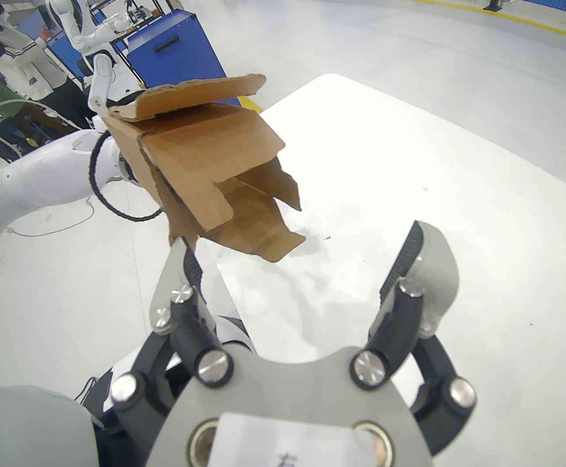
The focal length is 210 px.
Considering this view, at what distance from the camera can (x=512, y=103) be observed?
1300 mm

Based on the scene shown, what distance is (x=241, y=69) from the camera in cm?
255.9

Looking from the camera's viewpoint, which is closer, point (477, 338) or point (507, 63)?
point (477, 338)

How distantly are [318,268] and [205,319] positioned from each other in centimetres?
30.9

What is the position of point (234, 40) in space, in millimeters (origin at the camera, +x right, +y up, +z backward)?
(-935, 2873, -3166)

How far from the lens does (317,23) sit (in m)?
2.70

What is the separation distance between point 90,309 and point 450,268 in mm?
1723

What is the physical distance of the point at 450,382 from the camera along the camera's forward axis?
2.51 inches

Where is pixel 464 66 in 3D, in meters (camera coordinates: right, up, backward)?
(1.335, 1.233, -1.585)

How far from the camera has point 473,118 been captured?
1.32 m

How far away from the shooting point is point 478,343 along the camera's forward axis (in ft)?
0.90

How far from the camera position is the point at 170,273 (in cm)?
9.3

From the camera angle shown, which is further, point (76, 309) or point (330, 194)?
point (76, 309)

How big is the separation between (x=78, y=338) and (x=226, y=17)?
5.68 m

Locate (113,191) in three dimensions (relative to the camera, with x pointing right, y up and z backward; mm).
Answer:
(-1539, 273, -1702)

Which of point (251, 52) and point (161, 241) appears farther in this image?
point (251, 52)

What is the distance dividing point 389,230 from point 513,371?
247 millimetres

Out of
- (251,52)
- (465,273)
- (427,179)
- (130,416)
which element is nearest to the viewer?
(130,416)

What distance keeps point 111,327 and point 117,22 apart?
2.05 m

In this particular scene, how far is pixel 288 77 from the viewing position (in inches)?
84.79

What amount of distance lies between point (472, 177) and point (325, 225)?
28.6cm

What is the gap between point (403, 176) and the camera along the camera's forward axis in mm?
431

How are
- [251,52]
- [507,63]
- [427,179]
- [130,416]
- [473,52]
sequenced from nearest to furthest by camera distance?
[130,416], [427,179], [507,63], [473,52], [251,52]
